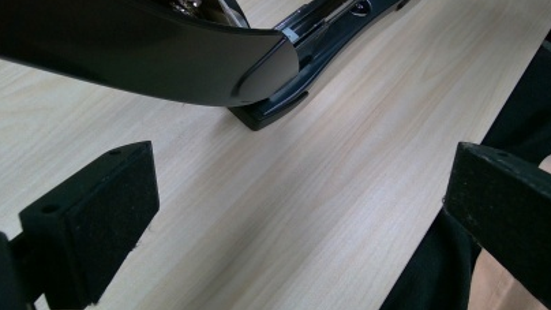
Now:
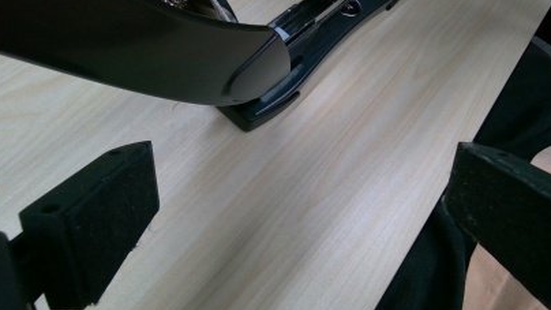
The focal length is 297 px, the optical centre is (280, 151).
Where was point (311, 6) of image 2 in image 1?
[321, 6]
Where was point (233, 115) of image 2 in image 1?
[242, 114]
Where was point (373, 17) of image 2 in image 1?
[382, 17]
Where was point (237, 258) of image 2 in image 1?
[244, 255]
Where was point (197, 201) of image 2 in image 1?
[205, 197]
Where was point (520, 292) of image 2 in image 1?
[526, 296]
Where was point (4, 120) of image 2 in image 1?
[19, 115]
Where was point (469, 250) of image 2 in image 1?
[475, 253]
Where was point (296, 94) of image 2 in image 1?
[304, 94]
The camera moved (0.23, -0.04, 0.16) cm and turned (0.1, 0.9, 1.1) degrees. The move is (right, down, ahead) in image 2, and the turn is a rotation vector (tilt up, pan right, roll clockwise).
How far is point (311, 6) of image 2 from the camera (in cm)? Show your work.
Match in image 1: (321, 6)
Lens distortion: small
With the camera's turn undone = (321, 6) rotated by (-0.1, -0.9, -1.1) degrees = (313, 6)
Parallax in x = 313 - 311 = 2 px, too small to triangulate
Depth ≈ 19.7 cm
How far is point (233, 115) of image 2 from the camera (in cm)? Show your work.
Match in image 1: (242, 114)
Lens distortion: small
With the camera's turn undone = (242, 114) rotated by (-0.1, -0.9, -1.1) degrees = (237, 115)
Parallax in x = 237 - 233 = 4 px, too small to triangulate
Depth ≈ 19.8 cm
